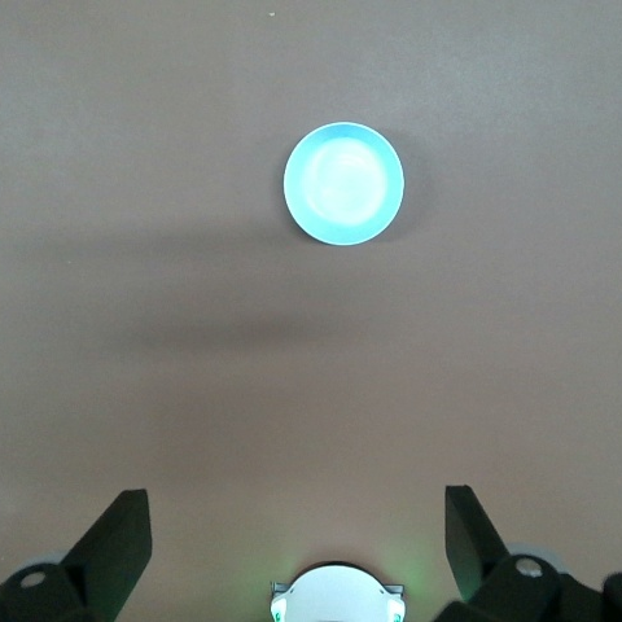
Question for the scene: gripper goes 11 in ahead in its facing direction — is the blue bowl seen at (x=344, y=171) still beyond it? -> Yes.
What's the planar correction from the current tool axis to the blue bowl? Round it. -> Move 1 in right and 6 in up to align with the blue bowl.
